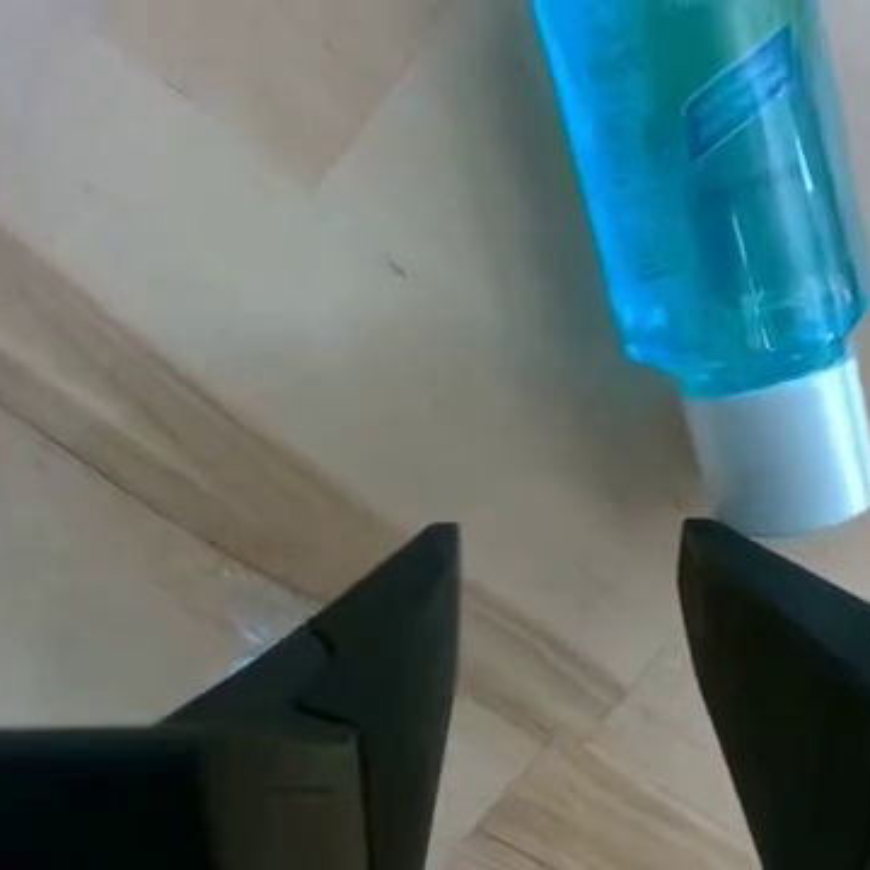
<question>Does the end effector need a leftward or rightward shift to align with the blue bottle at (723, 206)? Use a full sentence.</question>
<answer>Horizontally, the blue bottle at (723, 206) is offset from the gripper to the right.</answer>
